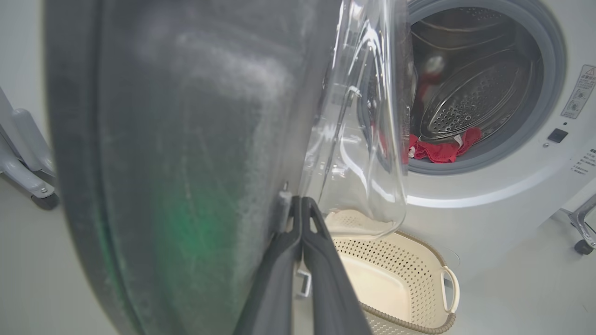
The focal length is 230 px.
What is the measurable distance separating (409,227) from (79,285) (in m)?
0.647

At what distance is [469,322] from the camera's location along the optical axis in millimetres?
497

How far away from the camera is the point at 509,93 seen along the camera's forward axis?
31.7cm

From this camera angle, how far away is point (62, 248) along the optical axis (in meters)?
0.403

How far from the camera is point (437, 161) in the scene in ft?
1.342

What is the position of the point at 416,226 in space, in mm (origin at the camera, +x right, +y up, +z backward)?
(257, -147, -497)

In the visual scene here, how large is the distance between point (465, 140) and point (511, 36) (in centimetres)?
15.7

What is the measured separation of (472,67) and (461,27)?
0.061 meters

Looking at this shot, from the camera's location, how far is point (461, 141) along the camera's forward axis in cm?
37.7

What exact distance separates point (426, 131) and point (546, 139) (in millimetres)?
164

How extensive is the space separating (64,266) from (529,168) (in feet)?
2.647

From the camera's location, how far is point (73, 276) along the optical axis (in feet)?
1.244

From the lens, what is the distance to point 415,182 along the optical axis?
443mm

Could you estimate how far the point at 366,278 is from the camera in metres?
0.515

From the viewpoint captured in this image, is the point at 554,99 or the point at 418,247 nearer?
the point at 554,99

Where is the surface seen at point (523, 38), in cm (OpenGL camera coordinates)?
(28.2, 15.2, -27.3)

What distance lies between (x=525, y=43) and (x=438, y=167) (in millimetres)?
215

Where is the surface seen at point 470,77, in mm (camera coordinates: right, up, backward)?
(254, 121, -333)

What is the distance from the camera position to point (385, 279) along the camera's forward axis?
498mm
